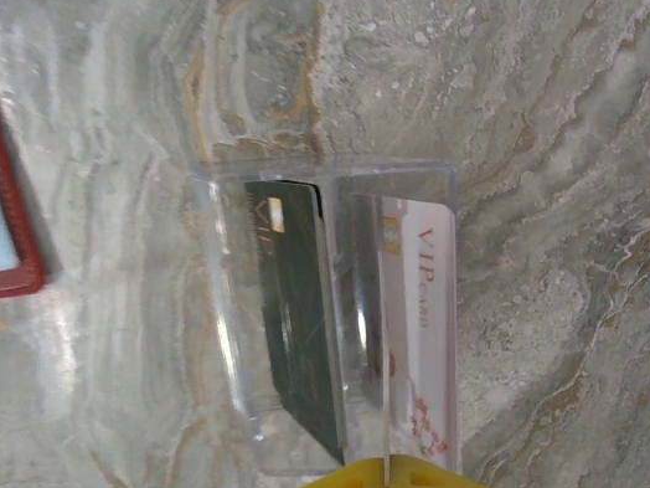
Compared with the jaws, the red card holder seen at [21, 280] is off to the left.
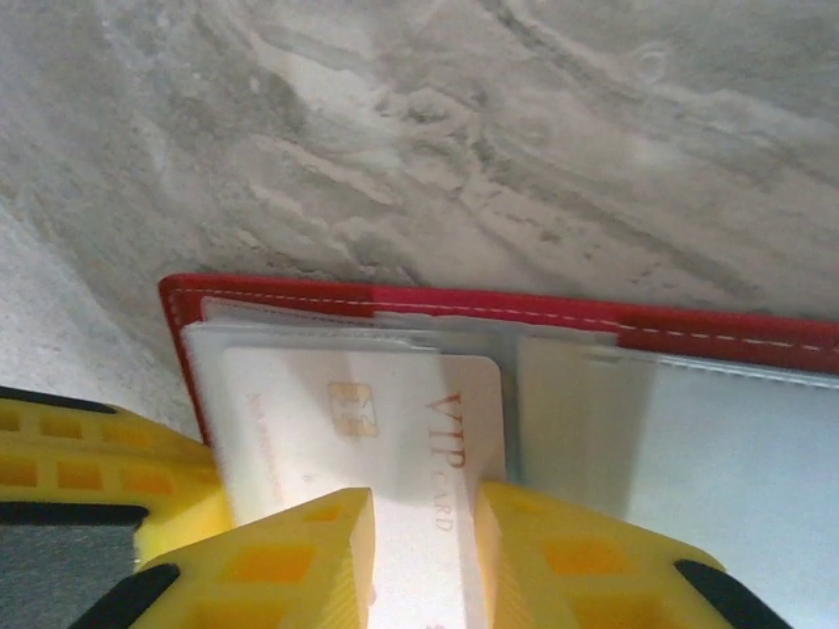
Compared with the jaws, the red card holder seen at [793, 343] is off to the right.
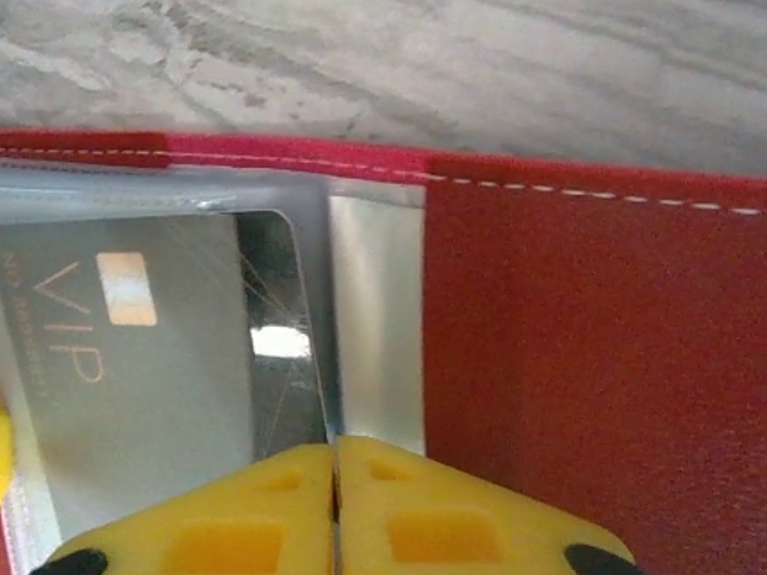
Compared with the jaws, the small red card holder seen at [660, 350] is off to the right.
